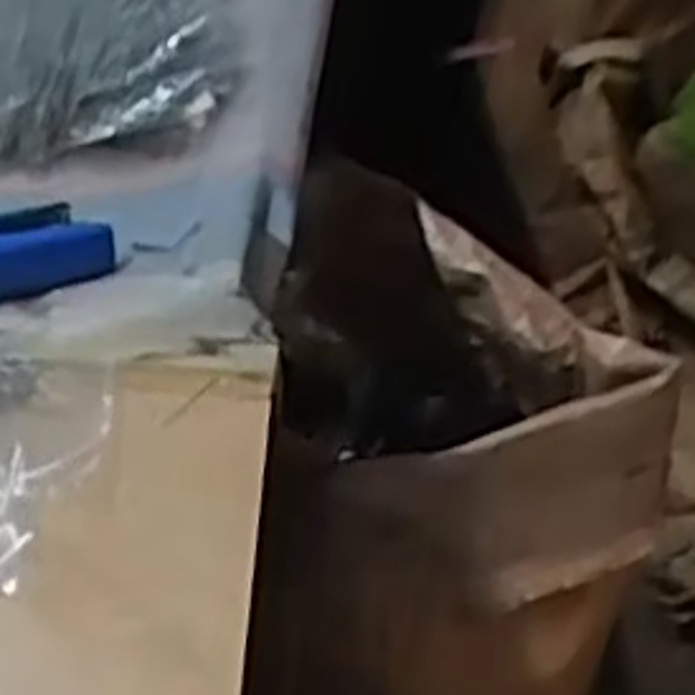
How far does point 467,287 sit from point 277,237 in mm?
357

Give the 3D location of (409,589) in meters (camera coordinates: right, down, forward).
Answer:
(0.035, 0.135, 0.787)

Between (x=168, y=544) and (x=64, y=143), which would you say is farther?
(x=64, y=143)

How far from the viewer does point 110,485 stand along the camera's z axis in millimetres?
466

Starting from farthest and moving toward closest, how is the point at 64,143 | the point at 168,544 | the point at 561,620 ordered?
the point at 561,620 → the point at 64,143 → the point at 168,544

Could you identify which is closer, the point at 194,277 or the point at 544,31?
the point at 194,277

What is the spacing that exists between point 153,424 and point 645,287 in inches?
34.17

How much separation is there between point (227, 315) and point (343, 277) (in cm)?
40.4

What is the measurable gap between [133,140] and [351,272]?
0.312 meters

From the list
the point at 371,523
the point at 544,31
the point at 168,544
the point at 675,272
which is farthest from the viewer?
the point at 544,31

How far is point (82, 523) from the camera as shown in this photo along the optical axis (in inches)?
17.72

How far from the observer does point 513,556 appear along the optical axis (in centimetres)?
81.2

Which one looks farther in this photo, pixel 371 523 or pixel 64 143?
pixel 371 523

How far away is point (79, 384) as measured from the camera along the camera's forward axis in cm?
50.6

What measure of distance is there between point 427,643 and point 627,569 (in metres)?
0.132

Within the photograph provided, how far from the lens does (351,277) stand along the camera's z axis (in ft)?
3.096

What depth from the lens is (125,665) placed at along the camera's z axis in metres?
0.408

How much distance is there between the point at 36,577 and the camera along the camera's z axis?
1.405 ft

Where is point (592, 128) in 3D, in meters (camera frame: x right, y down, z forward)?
(0.205, -0.182, 1.224)

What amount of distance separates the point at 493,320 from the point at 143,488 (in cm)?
48.5

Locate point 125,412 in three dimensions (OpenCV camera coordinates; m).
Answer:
(-0.078, 0.023, 0.499)

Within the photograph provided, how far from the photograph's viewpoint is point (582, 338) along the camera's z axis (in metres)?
0.915

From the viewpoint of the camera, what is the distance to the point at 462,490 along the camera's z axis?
2.495ft
